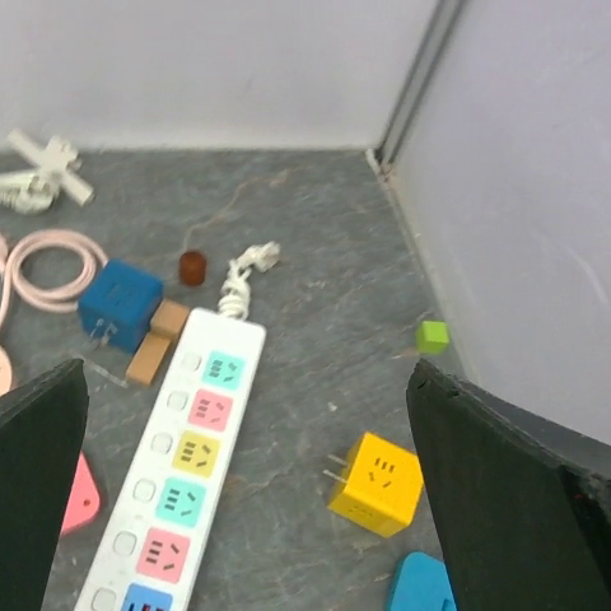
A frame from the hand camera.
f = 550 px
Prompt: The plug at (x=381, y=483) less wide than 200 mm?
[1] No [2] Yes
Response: [2] Yes

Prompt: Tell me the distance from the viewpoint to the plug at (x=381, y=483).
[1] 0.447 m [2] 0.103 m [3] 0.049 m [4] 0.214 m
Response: [1] 0.447 m

